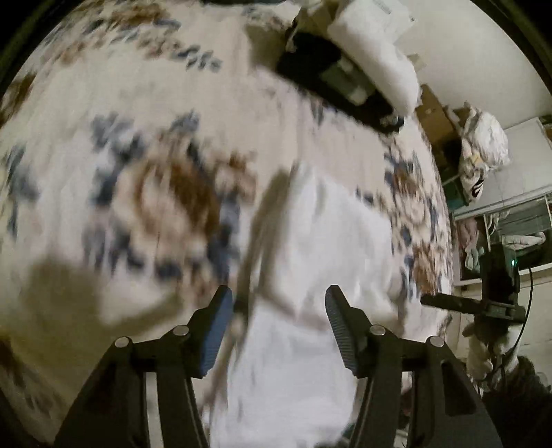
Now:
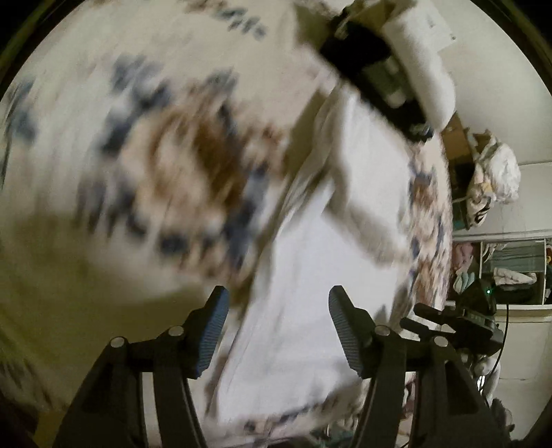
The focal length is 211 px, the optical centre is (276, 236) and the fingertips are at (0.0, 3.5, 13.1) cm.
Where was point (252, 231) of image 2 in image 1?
[232, 250]
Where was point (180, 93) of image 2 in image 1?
[152, 142]
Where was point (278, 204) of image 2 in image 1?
[255, 222]
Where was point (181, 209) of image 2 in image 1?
[169, 241]
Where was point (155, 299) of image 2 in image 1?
[158, 321]
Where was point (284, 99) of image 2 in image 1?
[245, 125]
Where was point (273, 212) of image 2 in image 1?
[251, 229]
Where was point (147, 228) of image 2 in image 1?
[144, 261]
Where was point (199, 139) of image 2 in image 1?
[174, 179]
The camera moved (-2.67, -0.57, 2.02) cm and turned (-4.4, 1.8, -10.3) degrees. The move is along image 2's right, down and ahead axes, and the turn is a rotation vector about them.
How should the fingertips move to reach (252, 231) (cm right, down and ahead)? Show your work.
In image 1: (232, 250)
Lens distortion: small
With the camera's turn undone = (232, 250) rotated by (4.4, -1.8, 10.3) degrees = (225, 225)
Shift in x = 225 - 252 = -27 px
Pixels from centre = 225 - 276 = -51 px
Depth = (focal length · move right - pixels from centre · move ahead) / shift = (211 · (-2.67) - (-51) · 2.02) / (-27) = (-563.37 - (-103.02)) / (-27) = -460.35 / (-27) = 17.1 cm
Right of the camera = (x - centre x) · depth / focal length = (252 - 276) · 17.1 / 211 = -1.9 cm
Down from the camera = (y - centre y) · depth / focal length = (231 - 236) · 17.1 / 211 = -0.4 cm
From the fingertips = (right, down, depth) - fingertips = (-1.9, -0.4, 17.1) - (0.0, 3.5, 13.1) = (-1.9, -3.9, 4.0) cm
If I closed now, would that point be between the fingertips? no
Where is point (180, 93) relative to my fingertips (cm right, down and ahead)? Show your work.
In image 1: (152, 142)
Lens distortion: too large to triangulate
Estimated depth ≈ 13.5 cm
Right of the camera ≈ -8.2 cm
Down from the camera ≈ -12.2 cm
From the fingertips = (right, down, depth) - fingertips = (-8.2, -12.2, 13.5) - (0.0, 3.5, 13.1) = (-8.2, -15.7, 0.4) cm
If I closed now, would that point be between the fingertips? no
